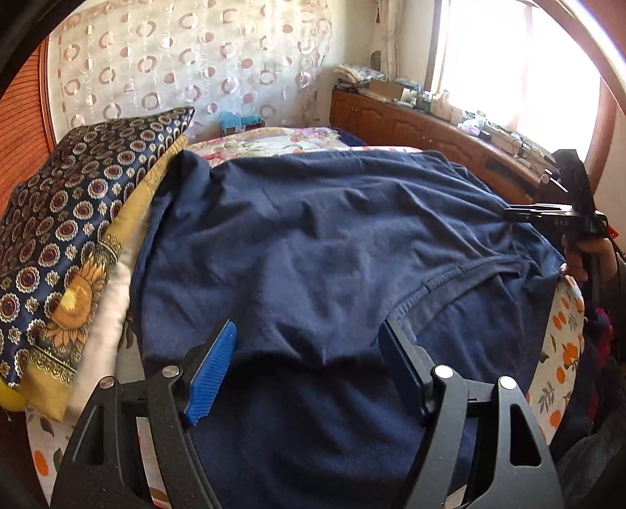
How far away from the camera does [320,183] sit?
0.26 m

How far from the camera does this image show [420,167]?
0.30 meters

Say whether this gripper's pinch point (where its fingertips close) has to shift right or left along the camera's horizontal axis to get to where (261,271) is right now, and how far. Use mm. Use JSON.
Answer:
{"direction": "left", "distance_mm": 31}

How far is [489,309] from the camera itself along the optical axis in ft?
0.53

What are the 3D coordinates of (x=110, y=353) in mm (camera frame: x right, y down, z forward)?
(-123, 56, 106)

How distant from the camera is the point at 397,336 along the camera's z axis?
91 mm

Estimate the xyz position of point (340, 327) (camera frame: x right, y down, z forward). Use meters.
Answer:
(0.021, 0.039, 0.145)

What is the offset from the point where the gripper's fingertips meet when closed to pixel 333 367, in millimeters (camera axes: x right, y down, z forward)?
(15, 23, -5)

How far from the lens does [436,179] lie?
29.1cm

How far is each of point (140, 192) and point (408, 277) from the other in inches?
8.96

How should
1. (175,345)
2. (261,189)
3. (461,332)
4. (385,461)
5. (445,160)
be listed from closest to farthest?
(385,461)
(175,345)
(461,332)
(261,189)
(445,160)

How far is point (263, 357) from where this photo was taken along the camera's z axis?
12.3 cm

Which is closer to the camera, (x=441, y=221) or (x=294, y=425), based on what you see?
(x=294, y=425)

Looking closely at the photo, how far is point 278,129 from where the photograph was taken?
1280 mm

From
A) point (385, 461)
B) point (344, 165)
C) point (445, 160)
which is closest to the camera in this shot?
point (385, 461)

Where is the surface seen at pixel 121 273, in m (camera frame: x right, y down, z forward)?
(-0.136, 0.007, 0.139)

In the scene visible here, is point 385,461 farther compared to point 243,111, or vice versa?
point 243,111

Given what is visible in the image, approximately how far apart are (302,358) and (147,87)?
2.02m

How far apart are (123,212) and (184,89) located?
1.87 m

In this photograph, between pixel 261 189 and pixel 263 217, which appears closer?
pixel 263 217

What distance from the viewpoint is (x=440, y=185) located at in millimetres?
288

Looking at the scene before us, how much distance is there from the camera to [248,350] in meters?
0.12

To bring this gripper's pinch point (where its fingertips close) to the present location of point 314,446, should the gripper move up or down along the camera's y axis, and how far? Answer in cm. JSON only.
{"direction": "down", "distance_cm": 5.7}

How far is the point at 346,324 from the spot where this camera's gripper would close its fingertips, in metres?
0.03

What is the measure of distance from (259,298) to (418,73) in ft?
7.35

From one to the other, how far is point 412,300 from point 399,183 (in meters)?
0.16

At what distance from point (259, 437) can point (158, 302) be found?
10.3 centimetres
